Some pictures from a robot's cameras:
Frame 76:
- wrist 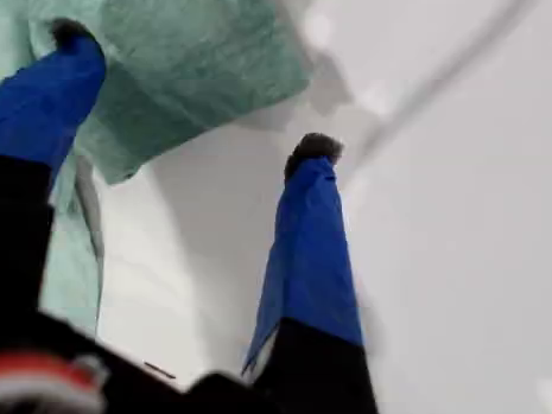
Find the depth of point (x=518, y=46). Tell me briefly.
Close to 6.7in.
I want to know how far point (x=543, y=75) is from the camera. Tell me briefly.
That's 6.8in.
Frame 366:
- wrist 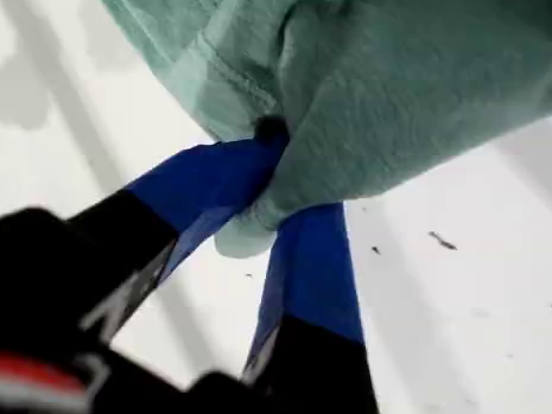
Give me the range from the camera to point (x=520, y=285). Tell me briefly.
8.7in, roughly.
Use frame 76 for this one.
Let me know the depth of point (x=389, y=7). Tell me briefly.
Its depth is about 6.9in.
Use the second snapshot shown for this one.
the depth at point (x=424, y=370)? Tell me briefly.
It's roughly 11.0in from the lens.
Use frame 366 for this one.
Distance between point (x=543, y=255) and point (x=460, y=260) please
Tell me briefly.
About 1.3in, straight-line.
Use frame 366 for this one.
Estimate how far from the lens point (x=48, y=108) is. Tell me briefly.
I'd estimate 13.0in.
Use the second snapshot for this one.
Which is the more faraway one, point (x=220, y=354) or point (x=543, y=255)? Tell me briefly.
Point (x=220, y=354), by depth.
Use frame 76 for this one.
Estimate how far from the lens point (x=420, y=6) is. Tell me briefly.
It's 6.8in away.
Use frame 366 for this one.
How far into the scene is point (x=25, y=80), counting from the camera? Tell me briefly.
12.8in, roughly.
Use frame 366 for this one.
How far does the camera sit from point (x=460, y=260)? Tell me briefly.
9.1in, roughly.
